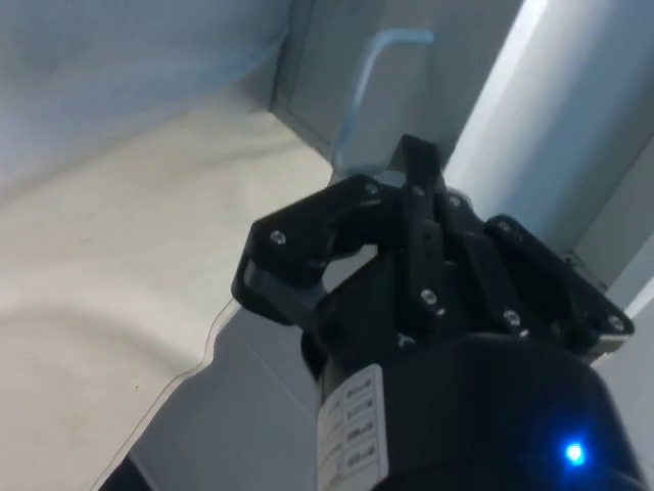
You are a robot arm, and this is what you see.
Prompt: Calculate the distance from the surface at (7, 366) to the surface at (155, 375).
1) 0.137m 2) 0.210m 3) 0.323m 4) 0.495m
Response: 2

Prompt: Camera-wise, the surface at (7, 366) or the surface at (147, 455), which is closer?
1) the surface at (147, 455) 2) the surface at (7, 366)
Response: 2

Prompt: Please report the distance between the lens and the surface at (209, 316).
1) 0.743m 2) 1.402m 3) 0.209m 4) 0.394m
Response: 1

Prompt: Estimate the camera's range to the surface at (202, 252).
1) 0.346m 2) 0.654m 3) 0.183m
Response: 2

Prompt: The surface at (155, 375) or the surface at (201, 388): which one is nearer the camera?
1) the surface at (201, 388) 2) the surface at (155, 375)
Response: 2

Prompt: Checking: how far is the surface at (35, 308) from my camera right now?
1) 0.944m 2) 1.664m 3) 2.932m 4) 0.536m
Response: 4

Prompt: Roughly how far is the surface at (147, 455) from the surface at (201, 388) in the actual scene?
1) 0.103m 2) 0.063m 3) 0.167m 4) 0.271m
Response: 4

